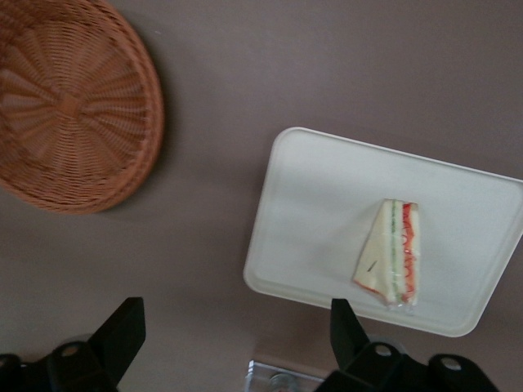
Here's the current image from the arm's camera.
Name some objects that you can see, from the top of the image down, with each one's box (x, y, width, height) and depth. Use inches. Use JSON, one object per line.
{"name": "brown wicker basket", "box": [0, 0, 163, 214], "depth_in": 17.6}
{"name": "white plastic tray", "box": [244, 127, 279, 209], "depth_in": 18.5}
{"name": "clear plastic object", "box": [354, 199, 67, 113], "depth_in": 17.3}

